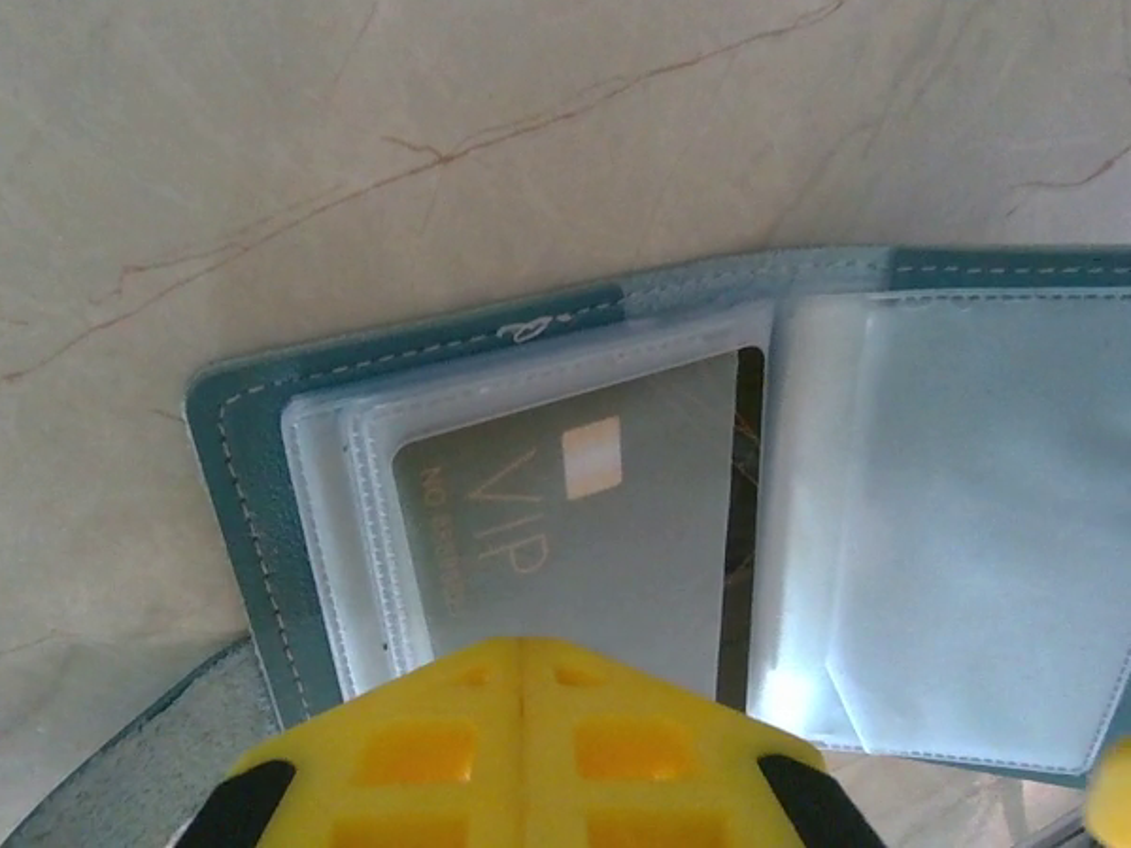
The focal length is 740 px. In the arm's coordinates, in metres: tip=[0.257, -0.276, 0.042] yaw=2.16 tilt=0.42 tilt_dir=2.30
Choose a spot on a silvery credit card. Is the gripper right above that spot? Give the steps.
Silvery credit card: at (567, 518)
Where the gripper would land: (485, 617)
Gap right in the image ~ 0.012 m
Gap up in the image ~ 0.013 m
Image right, in the arm's axes = (cos(yaw), sin(yaw)) = (cos(2.16), sin(2.16)) = (-0.556, 0.831)
Image up, in the arm's axes = (-sin(yaw), cos(yaw)) = (-0.831, -0.556)
Move = gap right * image right + gap up * image up = 0.012 * (-0.556, 0.831) + 0.013 * (-0.831, -0.556) = (-0.017, 0.003) m
New position = tip + move = (0.257, -0.276) + (-0.017, 0.003) = (0.240, -0.273) m
Distance to move = sqrt((-0.017)**2 + 0.003**2) = 0.017 m
Lined up (within 0.02 m)? 0.017 < 0.02, so yes
